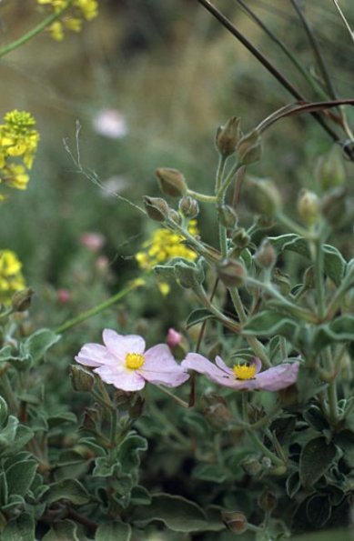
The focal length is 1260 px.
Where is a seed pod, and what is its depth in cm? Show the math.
Position in the image: (228, 136)
Opposite edges: (222, 155), (235, 116)
Size in pixels = √((235 - 222)² + (155 - 116)²) = 41 px
True size ≈ 1.4 cm
Distance = focal length × true size / size in pixels = 1260 × 1.4 / 41 = 43.0 cm
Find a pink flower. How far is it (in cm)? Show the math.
Position in the image: (244, 373)
Opposite edges: (181, 365), (296, 379)
Size in pixels = √((296 - 181)² + (379 - 365)²) = 116 px
True size ≈ 4.1 cm
Distance = focal length × true size / size in pixels = 1260 × 4.1 / 116 = 44.5 cm
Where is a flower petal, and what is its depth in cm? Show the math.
Position in the image: (121, 377)
Opposite edges: (94, 370), (144, 385)
Size in pixels = √((144 - 94)² + (385 - 370)²) = 52 px
True size ≈ 1.9 cm
Distance = focal length × true size / size in pixels = 1260 × 1.9 / 52 = 46.0 cm
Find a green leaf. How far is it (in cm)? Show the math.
Position in the image: (172, 514)
Opposite edges: (135, 509), (206, 518)
Size in pixels = √((206 - 135)² + (518 - 509)²) = 72 px
True size ≈ 2.8 cm
Distance = focal length × true size / size in pixels = 1260 × 2.8 / 72 = 49.0 cm
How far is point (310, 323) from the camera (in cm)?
42.6
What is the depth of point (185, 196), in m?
0.458
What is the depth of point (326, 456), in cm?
44.8
